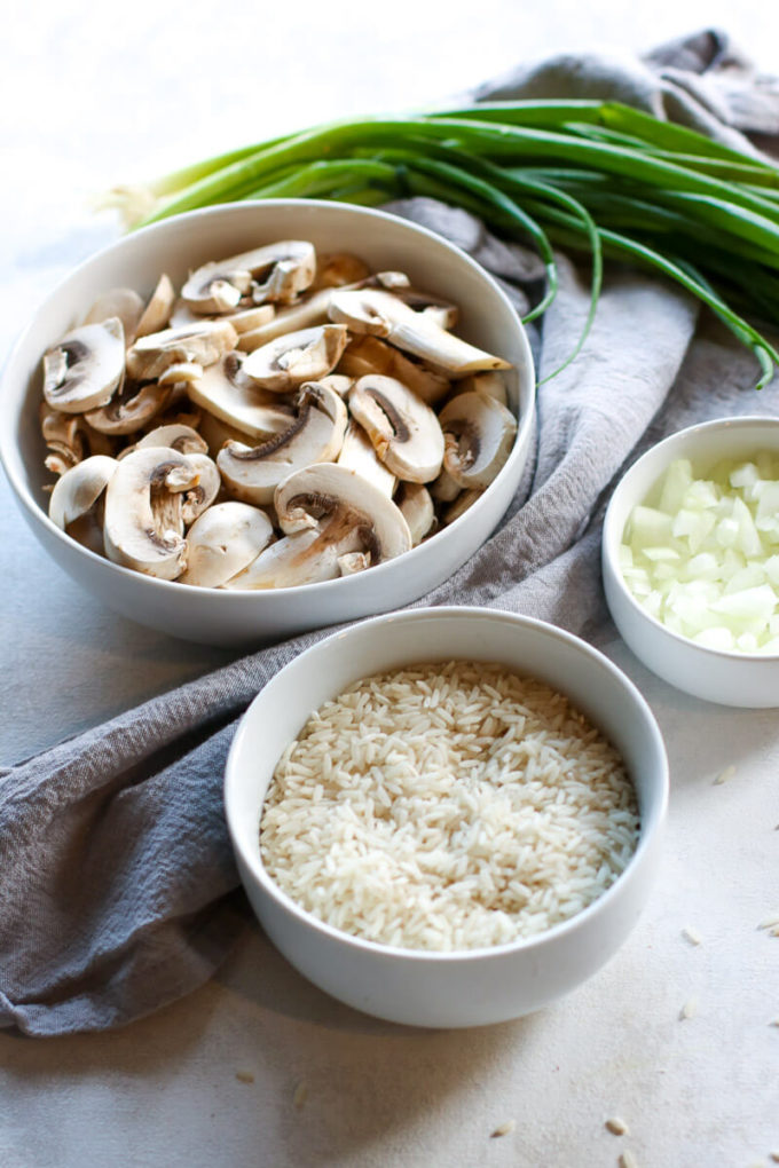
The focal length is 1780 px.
the white bowl at <473, 969> observed depth ... 46.2 cm
closest to lens, the bowl of white rice at <448, 814> or point <579, 490> ... The bowl of white rice at <448, 814>
point <231, 282> range from camera ... 63.8 cm
point <136, 393> observed depth ... 61.2 cm
depth to point <486, 484> ... 59.0 cm
